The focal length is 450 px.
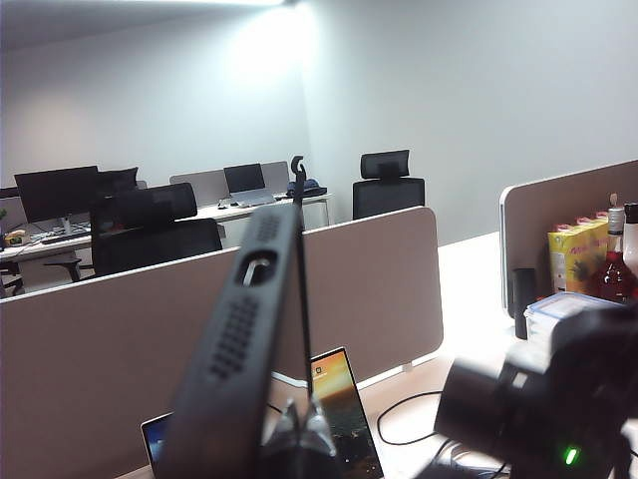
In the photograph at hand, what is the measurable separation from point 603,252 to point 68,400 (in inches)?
44.11

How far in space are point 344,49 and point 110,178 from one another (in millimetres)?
2301

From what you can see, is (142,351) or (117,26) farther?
(117,26)

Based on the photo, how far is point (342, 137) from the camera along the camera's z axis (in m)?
4.489

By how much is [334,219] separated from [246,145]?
1.248 m

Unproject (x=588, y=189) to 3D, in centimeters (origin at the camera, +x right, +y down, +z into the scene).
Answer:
(66.0, -13.0, 115.1)

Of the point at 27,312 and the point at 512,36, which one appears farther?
the point at 512,36

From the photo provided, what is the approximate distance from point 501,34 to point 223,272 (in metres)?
2.552

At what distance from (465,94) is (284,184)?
218.2 cm

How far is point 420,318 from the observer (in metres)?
0.964

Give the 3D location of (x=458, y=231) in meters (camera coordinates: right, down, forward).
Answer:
(0.952, -0.069, 3.301)

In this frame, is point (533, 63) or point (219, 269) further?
point (533, 63)

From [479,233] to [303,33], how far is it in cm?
296.4

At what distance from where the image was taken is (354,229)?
33.78 inches

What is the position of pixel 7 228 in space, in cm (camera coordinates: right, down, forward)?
(-269.4, -10.5, 382.4)

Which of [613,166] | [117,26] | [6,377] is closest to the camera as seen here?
[6,377]

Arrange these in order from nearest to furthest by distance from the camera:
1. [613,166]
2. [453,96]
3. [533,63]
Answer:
1. [613,166]
2. [533,63]
3. [453,96]

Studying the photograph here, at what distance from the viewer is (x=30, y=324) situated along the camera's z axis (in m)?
0.627

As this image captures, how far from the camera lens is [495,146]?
2836 millimetres

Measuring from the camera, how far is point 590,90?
7.376ft

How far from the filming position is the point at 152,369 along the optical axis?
0.714m

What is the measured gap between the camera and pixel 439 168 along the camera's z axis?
3.342 m

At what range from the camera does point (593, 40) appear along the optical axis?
7.149ft
